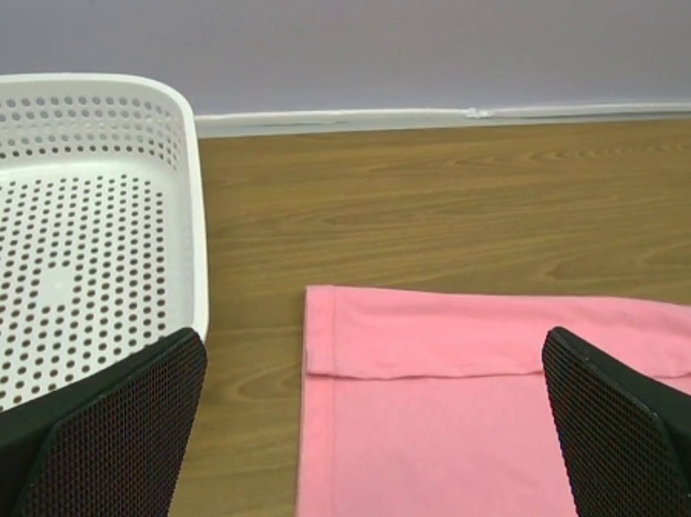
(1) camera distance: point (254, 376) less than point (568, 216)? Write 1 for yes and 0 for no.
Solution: 1
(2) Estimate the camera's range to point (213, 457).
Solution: 0.416 m
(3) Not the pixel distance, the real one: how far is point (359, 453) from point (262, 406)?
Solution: 0.078 m
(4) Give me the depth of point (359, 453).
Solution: 0.424 m
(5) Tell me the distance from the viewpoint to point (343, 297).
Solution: 0.517 m
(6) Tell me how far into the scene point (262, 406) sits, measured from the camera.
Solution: 0.444 m
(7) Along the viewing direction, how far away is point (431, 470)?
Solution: 0.418 m
